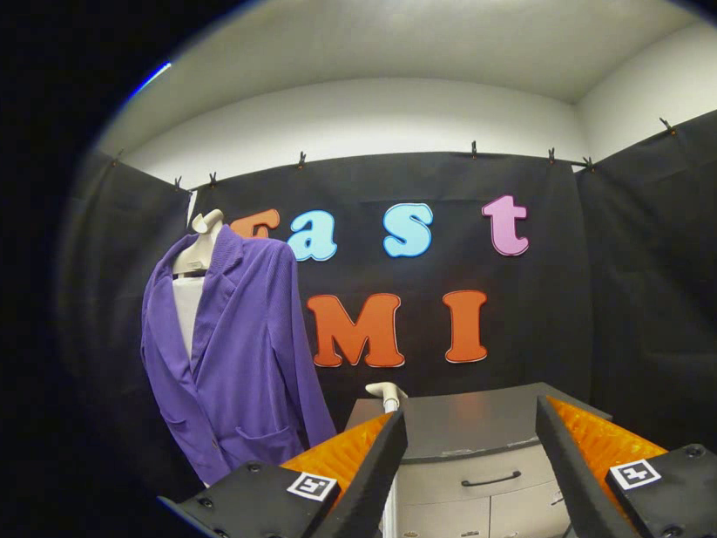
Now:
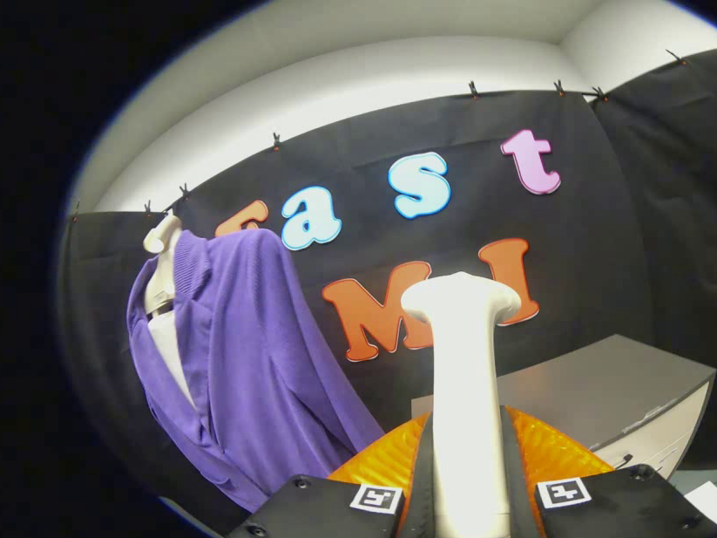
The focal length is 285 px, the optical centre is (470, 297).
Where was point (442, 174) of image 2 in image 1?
[427, 224]
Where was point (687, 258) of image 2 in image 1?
[631, 325]
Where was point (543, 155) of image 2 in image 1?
[517, 220]
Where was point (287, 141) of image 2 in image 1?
[311, 163]
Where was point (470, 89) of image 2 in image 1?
[471, 148]
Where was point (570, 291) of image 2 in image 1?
[515, 341]
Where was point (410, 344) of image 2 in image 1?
[370, 362]
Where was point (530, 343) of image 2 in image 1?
[473, 381]
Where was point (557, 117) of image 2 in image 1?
[540, 185]
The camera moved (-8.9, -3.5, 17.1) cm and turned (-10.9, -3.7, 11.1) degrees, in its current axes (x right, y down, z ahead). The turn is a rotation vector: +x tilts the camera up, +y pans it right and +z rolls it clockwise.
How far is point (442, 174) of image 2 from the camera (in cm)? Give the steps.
Same point in image 1: (427, 224)
Lens distortion: too large to triangulate
Depth by eye ~ 92.8 cm
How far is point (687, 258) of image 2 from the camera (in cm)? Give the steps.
Same point in image 1: (631, 325)
Lens distortion: too large to triangulate
Depth by eye ~ 86.6 cm
